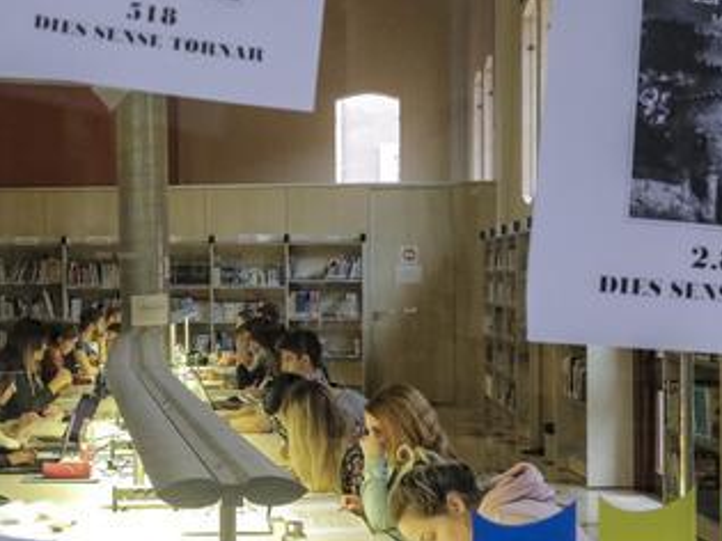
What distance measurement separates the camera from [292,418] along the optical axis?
4994 millimetres

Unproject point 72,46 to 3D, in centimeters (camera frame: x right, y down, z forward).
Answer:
(-23, -18, 107)

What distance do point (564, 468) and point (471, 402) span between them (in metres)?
0.90

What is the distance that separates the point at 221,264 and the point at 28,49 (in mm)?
12749

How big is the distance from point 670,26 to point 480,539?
1.52 ft

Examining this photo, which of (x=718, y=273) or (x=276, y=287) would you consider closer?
(x=718, y=273)

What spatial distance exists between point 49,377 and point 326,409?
11.0 ft

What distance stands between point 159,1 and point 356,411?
15.1 feet

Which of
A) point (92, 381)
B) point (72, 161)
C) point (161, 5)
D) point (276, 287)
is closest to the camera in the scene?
point (161, 5)

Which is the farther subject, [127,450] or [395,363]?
[395,363]

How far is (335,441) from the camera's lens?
4.70 m

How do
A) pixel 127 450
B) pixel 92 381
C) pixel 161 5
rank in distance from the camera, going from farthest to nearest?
pixel 92 381 > pixel 127 450 > pixel 161 5

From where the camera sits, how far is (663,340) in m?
1.16

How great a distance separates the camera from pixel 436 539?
2162 mm

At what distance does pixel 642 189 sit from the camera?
117 cm

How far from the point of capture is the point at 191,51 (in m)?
1.10

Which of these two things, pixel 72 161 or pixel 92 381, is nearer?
pixel 92 381

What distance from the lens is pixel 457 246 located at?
43.0 feet

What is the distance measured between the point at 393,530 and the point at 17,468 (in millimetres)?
2341

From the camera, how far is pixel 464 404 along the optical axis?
1072cm

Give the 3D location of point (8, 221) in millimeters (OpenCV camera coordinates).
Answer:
(-3825, -546, 14259)

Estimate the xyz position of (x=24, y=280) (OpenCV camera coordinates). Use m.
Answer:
(-3.73, 0.11, 14.56)

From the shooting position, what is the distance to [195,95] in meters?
1.09
